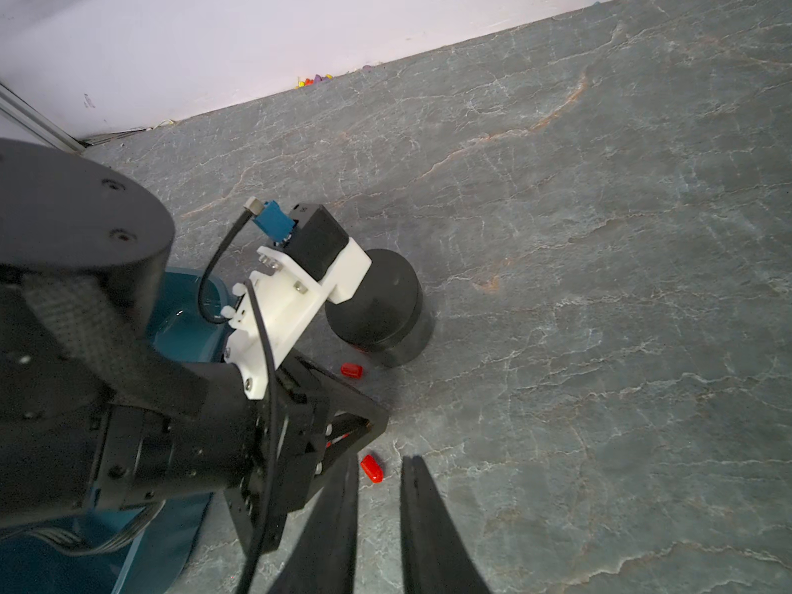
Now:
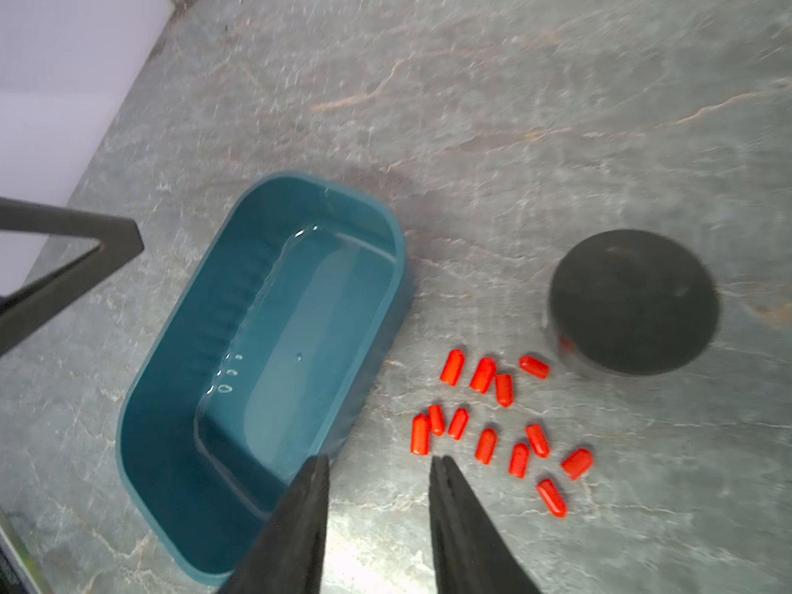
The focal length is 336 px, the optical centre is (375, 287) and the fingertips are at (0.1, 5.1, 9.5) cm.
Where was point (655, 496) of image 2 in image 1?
[440, 439]
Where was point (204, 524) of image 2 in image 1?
out of view
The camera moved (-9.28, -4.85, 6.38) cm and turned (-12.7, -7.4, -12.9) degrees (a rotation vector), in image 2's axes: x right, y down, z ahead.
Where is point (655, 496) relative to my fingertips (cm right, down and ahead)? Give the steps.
Match in image 1: (440, 439)
Lens distortion: small
Without the rotation = (440, 439) rotated by (12.7, 7.4, 12.9) degrees = (453, 374)
Parallax in x = 453 − 655 = -202 px
Pixels from centre = 453 − 375 = 78 px
Depth = (focal length × move right − pixels from centre × move ahead) / parallax = (336 × (-9.28) − 78 × 6.38) / (-202) = (-3118.08 − 497.64) / (-202) = -3615.72 / (-202) = 17.9 cm
Right of the camera ≈ 14.9 cm
Down from the camera ≈ 10.4 cm
From the fingertips = (right, down, depth) − fingertips = (14.9, 10.4, 17.9) − (0.1, 5.1, 9.5) = (14.8, 5.3, 8.4) cm
Would the fingertips close on that exact spot? no
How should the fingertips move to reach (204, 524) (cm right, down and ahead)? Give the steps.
Match in image 1: out of view, so can't triangulate
Depth by eye ≈ 22.7 cm
Right of the camera ≈ -11.6 cm
Down from the camera ≈ 15.0 cm
From the fingertips = (right, down, depth) − fingertips = (-11.6, 15.0, 22.7) − (0.1, 5.1, 9.5) = (-11.7, 9.9, 13.2) cm
Would the fingertips close on that exact spot? no
